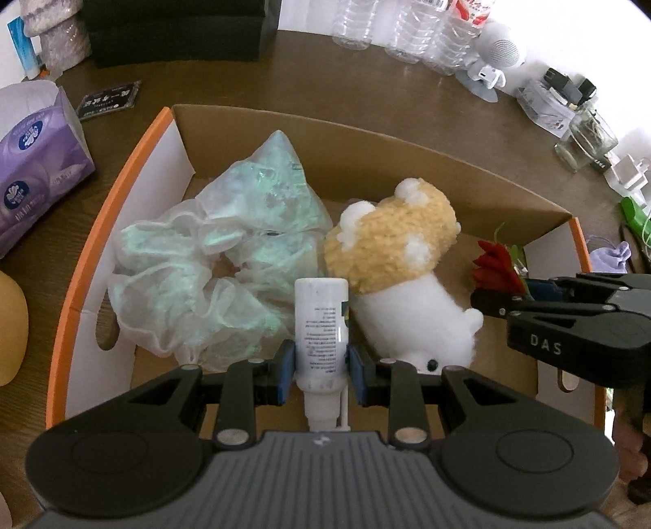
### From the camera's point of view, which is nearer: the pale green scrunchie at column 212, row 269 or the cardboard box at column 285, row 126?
pale green scrunchie

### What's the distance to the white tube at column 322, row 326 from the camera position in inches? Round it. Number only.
6

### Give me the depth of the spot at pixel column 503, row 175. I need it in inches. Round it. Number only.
12

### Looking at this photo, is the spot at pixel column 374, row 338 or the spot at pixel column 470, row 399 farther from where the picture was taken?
spot at pixel column 374, row 338

